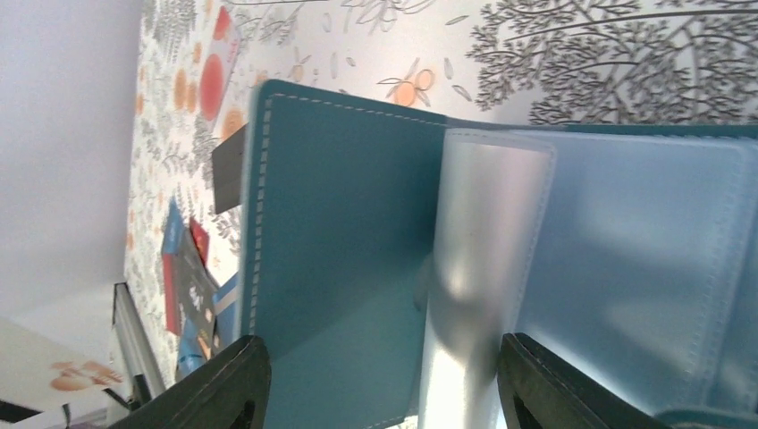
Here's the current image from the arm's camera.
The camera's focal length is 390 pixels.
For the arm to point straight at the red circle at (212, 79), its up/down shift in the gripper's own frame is 4 centimetres up.
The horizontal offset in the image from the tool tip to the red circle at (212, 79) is 15 centimetres left.
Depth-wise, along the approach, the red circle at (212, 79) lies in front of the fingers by 26 centimetres.
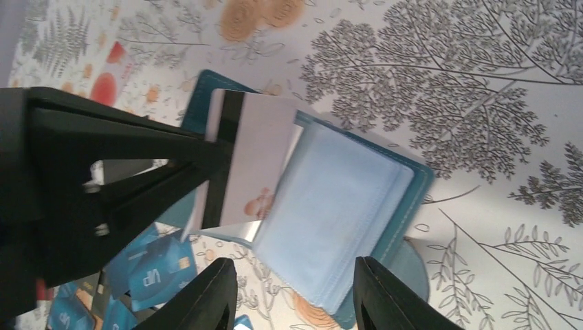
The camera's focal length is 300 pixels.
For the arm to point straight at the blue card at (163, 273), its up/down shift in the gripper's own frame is 12 centimetres down.
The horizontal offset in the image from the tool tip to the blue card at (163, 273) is 12 centimetres left.
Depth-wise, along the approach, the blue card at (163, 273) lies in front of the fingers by 12 centimetres.
